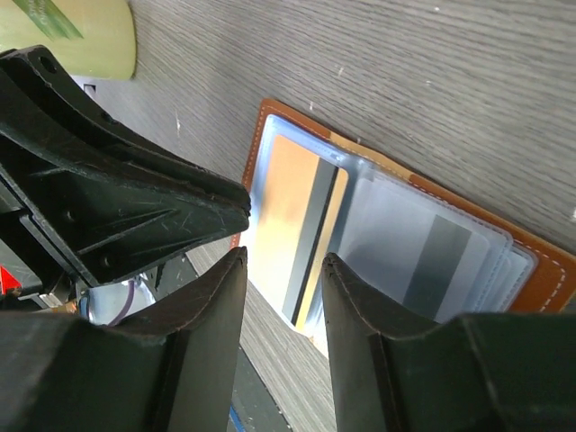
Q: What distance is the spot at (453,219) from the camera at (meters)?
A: 0.113 m
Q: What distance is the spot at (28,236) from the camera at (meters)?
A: 0.153 m
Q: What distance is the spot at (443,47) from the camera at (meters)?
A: 0.116 m
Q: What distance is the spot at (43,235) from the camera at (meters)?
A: 0.148 m
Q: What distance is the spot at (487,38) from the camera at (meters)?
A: 0.106 m
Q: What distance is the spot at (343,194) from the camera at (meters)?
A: 0.145 m
